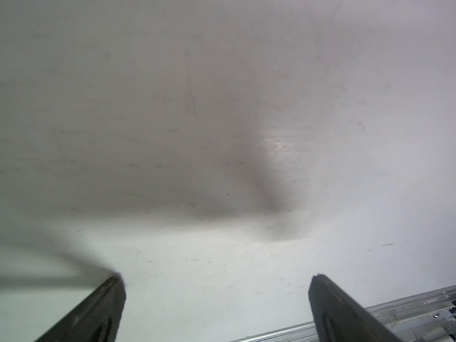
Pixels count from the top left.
The metal rail at <301, 335> is located 20.5 cm from the end effector's fingertips.
